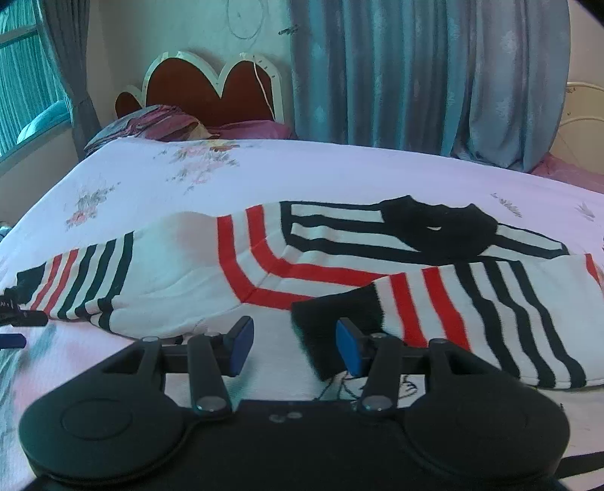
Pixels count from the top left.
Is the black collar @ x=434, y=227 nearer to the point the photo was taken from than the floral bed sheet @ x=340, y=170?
Yes
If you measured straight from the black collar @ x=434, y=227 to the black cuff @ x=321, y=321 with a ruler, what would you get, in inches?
About 7.1 in apart.
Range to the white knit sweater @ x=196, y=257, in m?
About 0.277 m.
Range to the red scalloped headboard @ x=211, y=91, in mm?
Estimated at 1434 mm.
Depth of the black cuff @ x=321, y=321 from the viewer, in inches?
It's roughly 8.4 in from the lens.
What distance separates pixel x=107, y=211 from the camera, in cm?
38.7 cm or so.
